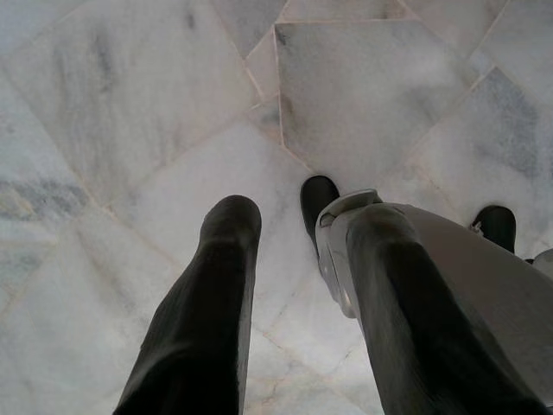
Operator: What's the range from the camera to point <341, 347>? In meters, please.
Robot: 0.651 m, roughly.
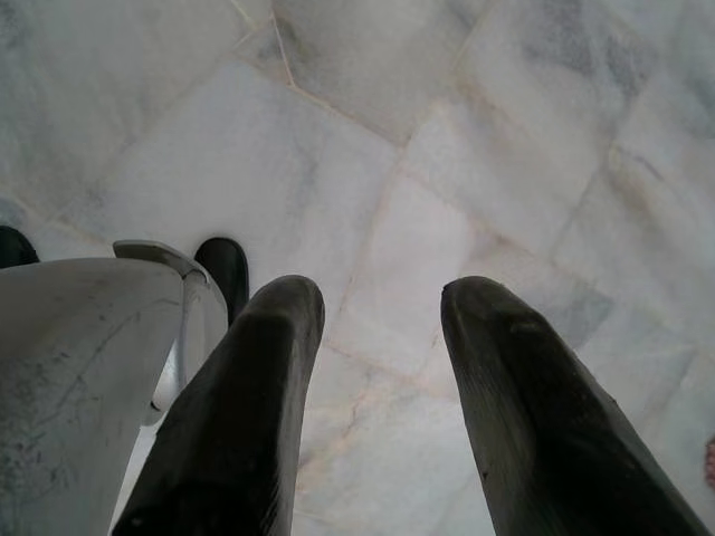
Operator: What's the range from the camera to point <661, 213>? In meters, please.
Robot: 0.721 m, roughly.
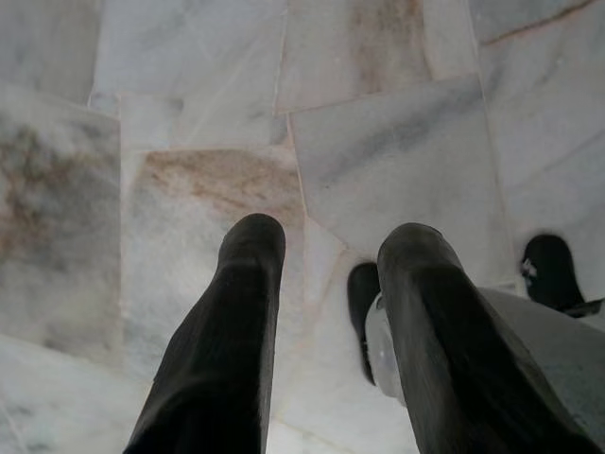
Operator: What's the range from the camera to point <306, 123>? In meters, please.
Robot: 0.629 m, roughly.
